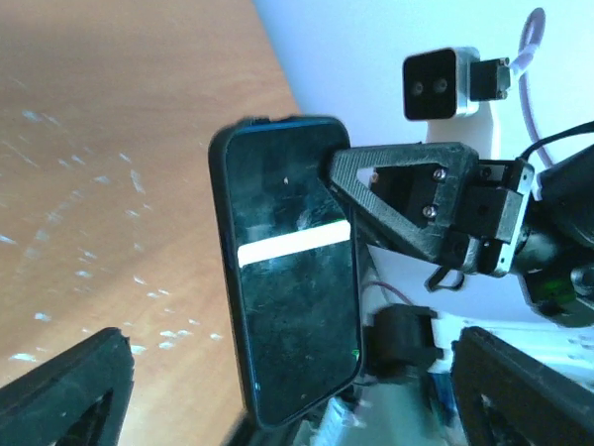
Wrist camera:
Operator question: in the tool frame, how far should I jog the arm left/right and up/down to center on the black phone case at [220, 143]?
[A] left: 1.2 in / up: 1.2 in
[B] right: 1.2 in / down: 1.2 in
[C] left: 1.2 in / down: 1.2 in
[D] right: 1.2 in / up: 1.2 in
A
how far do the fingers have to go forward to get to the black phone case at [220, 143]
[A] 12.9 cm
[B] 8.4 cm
B
